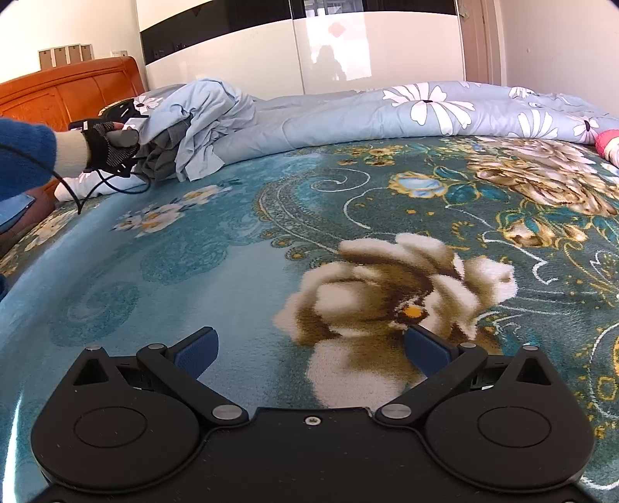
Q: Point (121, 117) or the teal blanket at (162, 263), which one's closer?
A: the teal blanket at (162, 263)
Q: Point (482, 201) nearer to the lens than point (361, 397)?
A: nope
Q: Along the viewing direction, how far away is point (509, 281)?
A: around 17.0 cm
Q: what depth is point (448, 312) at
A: around 16.1 cm
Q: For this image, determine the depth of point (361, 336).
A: around 16.0 cm
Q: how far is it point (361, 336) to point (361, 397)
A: around 4.0 cm
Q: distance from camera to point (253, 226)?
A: around 30.1 cm
